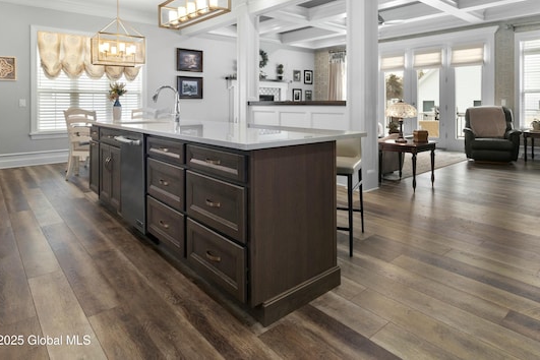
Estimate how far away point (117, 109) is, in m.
4.973
